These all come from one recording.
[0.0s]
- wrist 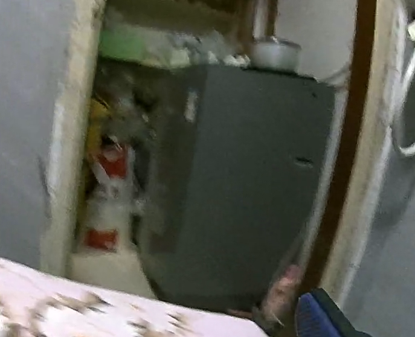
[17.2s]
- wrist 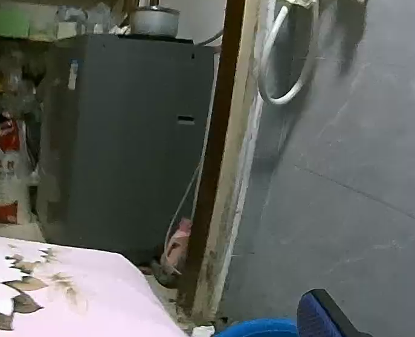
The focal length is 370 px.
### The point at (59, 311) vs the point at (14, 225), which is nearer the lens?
the point at (59, 311)

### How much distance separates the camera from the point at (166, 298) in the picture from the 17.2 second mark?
122.1 cm

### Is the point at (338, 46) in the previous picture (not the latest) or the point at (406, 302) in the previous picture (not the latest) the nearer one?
the point at (406, 302) in the previous picture (not the latest)

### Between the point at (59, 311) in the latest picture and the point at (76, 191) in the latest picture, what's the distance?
90.7 cm

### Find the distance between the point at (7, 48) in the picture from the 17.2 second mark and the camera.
155.7 cm

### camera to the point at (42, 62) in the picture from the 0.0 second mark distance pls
60.4 cm

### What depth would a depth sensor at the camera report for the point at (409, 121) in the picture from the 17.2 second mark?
70.1 cm

